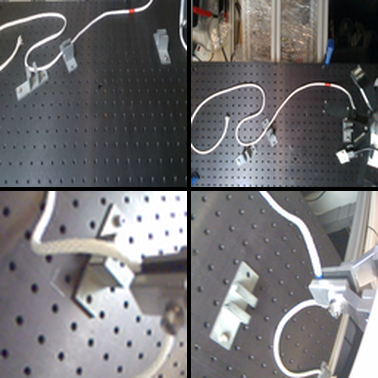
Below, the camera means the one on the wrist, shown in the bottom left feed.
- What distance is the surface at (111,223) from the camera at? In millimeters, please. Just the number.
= 263
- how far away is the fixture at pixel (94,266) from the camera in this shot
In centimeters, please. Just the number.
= 24.0
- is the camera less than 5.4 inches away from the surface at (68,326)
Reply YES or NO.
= NO
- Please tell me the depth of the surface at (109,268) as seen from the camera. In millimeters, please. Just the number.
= 229
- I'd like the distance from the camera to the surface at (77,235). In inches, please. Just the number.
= 9.5
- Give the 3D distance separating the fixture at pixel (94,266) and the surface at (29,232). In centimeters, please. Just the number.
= 6.6
